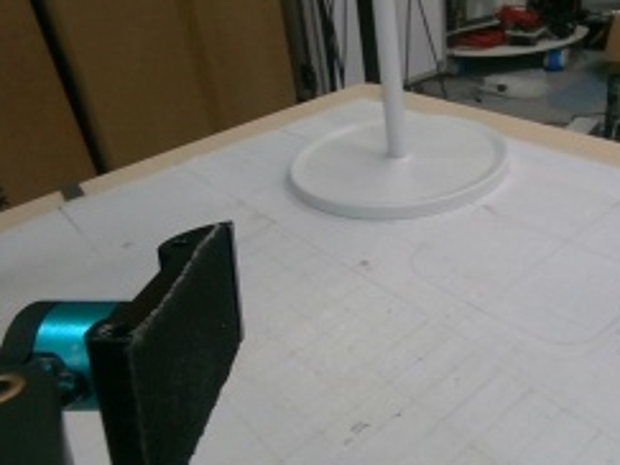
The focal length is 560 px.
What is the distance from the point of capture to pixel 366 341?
13.11 inches

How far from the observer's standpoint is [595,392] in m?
0.268

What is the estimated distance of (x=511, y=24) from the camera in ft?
9.761

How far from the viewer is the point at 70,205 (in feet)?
1.897

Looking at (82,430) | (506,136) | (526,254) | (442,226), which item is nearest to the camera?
(82,430)

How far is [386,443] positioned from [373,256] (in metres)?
0.165

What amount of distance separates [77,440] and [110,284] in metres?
0.151

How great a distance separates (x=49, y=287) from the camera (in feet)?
1.478

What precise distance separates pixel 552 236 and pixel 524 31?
2.972 metres

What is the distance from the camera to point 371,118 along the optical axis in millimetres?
660

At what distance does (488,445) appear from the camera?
25.5cm

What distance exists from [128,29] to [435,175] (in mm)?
1598

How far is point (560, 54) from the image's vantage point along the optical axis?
9.387 ft

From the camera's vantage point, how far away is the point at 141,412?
68mm

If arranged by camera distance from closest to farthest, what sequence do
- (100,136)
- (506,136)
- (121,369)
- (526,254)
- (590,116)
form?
1. (121,369)
2. (526,254)
3. (506,136)
4. (100,136)
5. (590,116)

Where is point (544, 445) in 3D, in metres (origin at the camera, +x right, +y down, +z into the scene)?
(0.110, 0.100, 0.248)

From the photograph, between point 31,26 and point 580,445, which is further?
point 31,26

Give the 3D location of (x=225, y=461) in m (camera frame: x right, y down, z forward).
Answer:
(-0.040, 0.112, 0.277)

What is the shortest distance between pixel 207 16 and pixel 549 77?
69.97 inches

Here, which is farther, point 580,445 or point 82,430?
point 82,430

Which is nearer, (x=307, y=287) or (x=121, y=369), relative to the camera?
(x=121, y=369)

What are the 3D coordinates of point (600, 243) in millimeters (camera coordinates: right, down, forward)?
(206, 8, 372)
